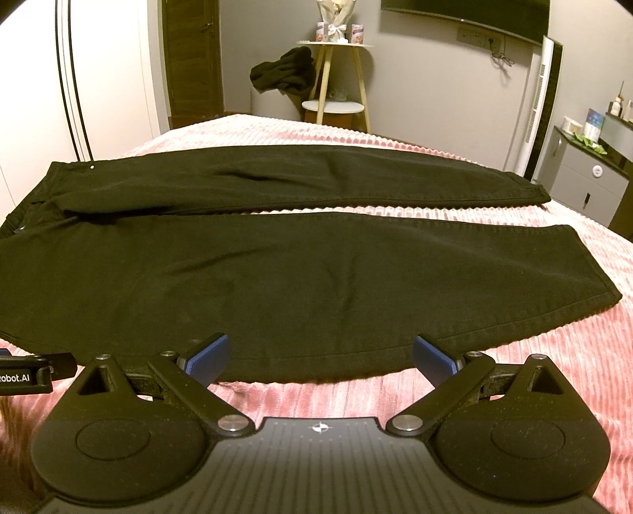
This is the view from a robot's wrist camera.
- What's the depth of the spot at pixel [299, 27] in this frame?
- 1.613 metres.
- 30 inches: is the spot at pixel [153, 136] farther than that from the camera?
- Yes.
